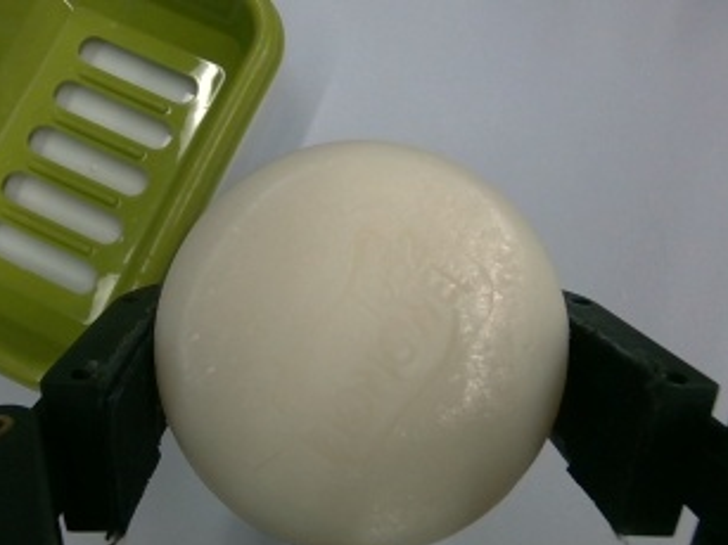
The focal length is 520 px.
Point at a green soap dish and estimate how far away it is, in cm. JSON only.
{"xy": [24, 178], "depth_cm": 16.8}
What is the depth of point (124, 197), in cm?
16.6
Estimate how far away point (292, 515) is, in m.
0.072
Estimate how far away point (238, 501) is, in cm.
7.4
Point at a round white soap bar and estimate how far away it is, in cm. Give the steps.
Pixel: (364, 328)
Opposite edges: (157, 348), (565, 348)
Size in the image = 565 - 157 = 408 px
Real size ≈ 6.1 cm
Depth = focal length × real size / size in the image = 520 × 6.1 / 408 = 7.8 cm
